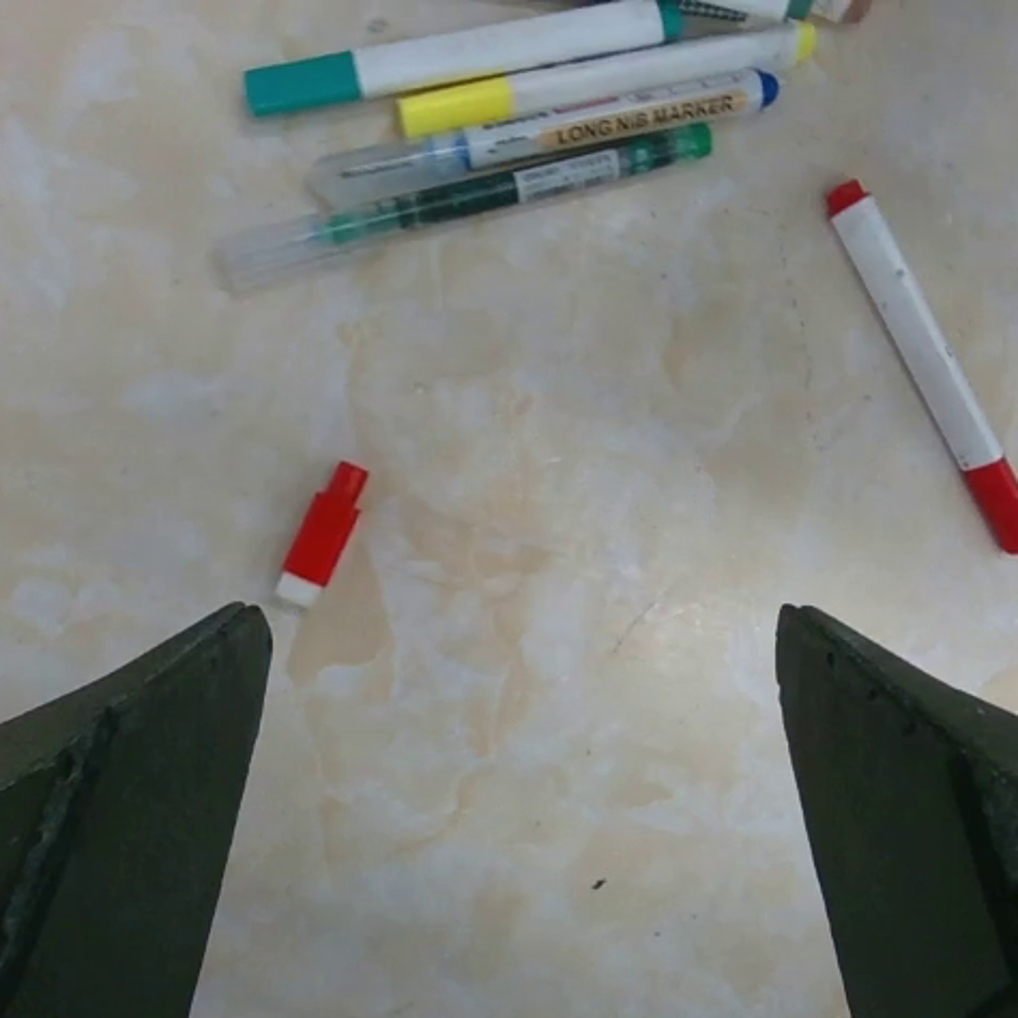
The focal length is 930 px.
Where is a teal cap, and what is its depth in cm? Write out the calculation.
Location: (306, 84)
Opposite edges: (245, 95), (355, 75)
Span in the image = √((355 − 245)² + (95 − 75)²) = 112 px
Real span ≈ 3.0 cm
Distance = focal length × real span ÷ span in the image = 930 × 3.0 ÷ 112 = 24.9 cm
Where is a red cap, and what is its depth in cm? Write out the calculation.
Location: (312, 559)
Opposite edges: (303, 578), (354, 467)
Span in the image = √((354 − 303)² + (578 − 467)²) = 122 px
Real span ≈ 3.3 cm
Distance = focal length × real span ÷ span in the image = 930 × 3.3 ÷ 122 = 25.2 cm
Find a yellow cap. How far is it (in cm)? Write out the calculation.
Location: (462, 106)
Opposite edges: (399, 119), (513, 94)
Span in the image = √((513 − 399)² + (119 − 94)²) = 117 px
Real span ≈ 3.2 cm
Distance = focal length × real span ÷ span in the image = 930 × 3.2 ÷ 117 = 25.4 cm
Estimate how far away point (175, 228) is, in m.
0.254
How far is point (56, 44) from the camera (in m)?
0.250
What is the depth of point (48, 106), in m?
0.250
